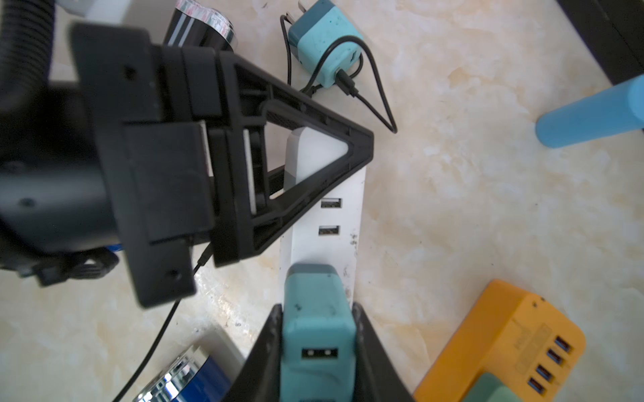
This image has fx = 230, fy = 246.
Prompt: The long white plastic power strip @ x=348, y=212 is less than 0.05 meters from camera, true?
Response: no

Prompt: From this vantage point, how far off is the teal square plug @ x=318, y=333 in m? Answer in a sentence.
Response: From the viewpoint of this photo, the teal square plug @ x=318, y=333 is 0.07 meters away.

Prompt: What's the front-to-back distance from the spot at x=208, y=73 to the spot at x=189, y=16, relative to the camera in m? Answer in a sentence.
Response: Along the optical axis, the spot at x=189, y=16 is offset behind the spot at x=208, y=73 by 0.10 meters.

Prompt: camera to the spot at x=460, y=300 distance pls
In m, please. Answer in a sentence.
Response: From where the picture was taken, the spot at x=460, y=300 is about 0.18 meters away.

Prompt: Tell me the distance from the viewpoint to the spot at x=449, y=364. In m, please. Answer in a sentence.
Response: Measured from the camera, the spot at x=449, y=364 is 0.17 meters away.

Prompt: What depth would a depth sensor at the camera report for the spot at x=531, y=357 in m? Answer in a sentence.
Response: Seen from the camera, the spot at x=531, y=357 lies at a depth of 0.15 meters.

Prompt: How much distance separates the camera from the spot at x=527, y=126 in m? Answer in a sentence.
Response: The spot at x=527, y=126 appears at a camera distance of 0.19 meters.

Prompt: What's the distance between the spot at x=460, y=300 and the teal square plug @ x=318, y=333 in m? Answer in a sentence.
Response: The Euclidean distance from the spot at x=460, y=300 to the teal square plug @ x=318, y=333 measures 0.16 meters.

